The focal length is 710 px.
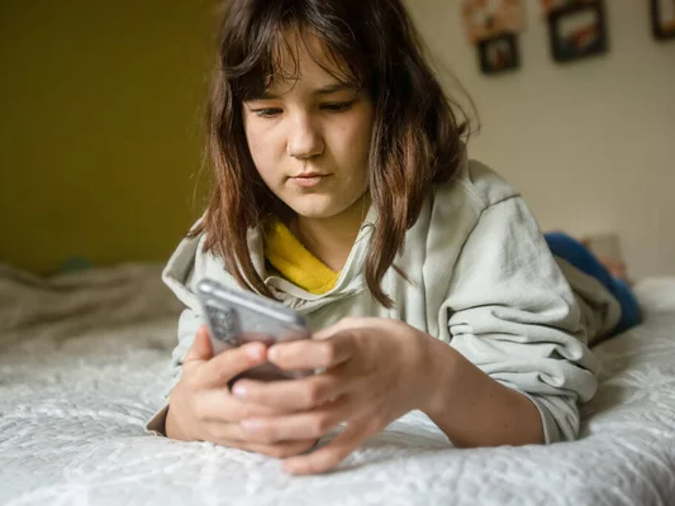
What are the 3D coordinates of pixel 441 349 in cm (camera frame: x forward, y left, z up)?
(57, -8, -8)

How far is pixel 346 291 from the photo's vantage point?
78 centimetres

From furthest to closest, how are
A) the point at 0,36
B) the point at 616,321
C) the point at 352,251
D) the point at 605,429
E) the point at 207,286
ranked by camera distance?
the point at 0,36, the point at 616,321, the point at 352,251, the point at 605,429, the point at 207,286

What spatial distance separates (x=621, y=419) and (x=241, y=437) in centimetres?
35

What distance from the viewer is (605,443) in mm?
570

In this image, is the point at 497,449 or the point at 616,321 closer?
the point at 497,449

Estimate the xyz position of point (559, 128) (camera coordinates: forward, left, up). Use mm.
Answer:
(2226, -688, 388)

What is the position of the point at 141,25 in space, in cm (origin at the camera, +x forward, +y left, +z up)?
(219, 60, 70)

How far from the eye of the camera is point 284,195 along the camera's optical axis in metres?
0.76

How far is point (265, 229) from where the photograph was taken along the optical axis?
2.84 ft

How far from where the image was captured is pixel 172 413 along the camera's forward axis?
2.10 feet

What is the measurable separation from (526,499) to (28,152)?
183cm

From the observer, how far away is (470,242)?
0.76 metres

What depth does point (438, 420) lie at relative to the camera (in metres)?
0.58

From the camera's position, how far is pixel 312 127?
70 cm

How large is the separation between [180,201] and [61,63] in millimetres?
533

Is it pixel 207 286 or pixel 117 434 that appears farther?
pixel 117 434

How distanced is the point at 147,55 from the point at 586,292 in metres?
1.65

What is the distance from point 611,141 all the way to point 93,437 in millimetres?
1860

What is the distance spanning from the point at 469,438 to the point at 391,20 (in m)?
0.43

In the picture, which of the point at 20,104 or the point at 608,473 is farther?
the point at 20,104

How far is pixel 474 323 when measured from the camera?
71cm

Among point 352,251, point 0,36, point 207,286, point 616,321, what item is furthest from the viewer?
point 0,36
